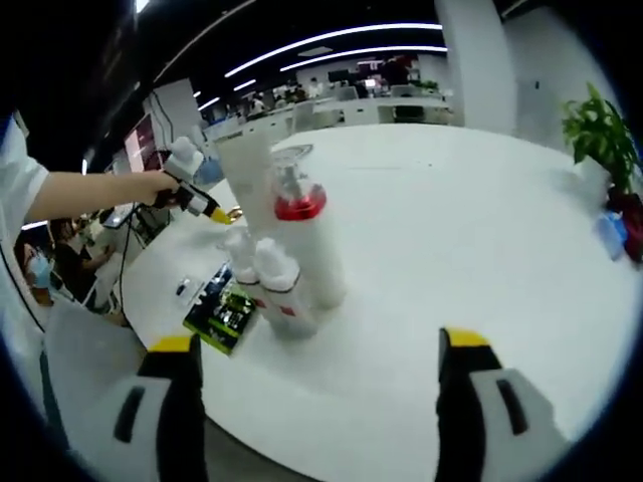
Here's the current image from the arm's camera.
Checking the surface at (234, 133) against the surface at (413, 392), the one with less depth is the surface at (413, 392).
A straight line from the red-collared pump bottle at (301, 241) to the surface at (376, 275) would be 12.1 centimeters long.
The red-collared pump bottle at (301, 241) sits 16.7 centimeters from the camera.
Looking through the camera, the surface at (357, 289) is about 23.7 centimeters away.
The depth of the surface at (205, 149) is 311.8 centimeters.
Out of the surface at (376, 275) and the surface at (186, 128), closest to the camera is the surface at (376, 275).
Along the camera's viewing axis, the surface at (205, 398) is 15.6 centimeters out.
